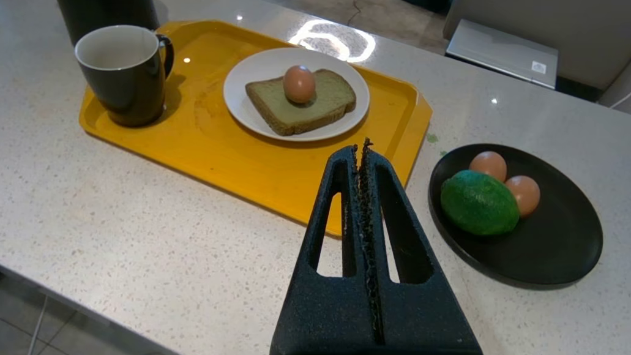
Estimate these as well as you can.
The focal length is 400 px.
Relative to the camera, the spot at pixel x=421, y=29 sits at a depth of 231.3 centimeters.
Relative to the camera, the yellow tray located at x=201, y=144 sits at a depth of 49.6 centimeters.
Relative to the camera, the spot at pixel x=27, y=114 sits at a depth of 50.7 centimeters.
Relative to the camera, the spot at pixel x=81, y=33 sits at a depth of 57.3 centimeters.
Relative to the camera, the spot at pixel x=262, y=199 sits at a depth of 44.0 centimeters.
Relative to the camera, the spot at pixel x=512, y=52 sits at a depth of 176.5 centimeters.
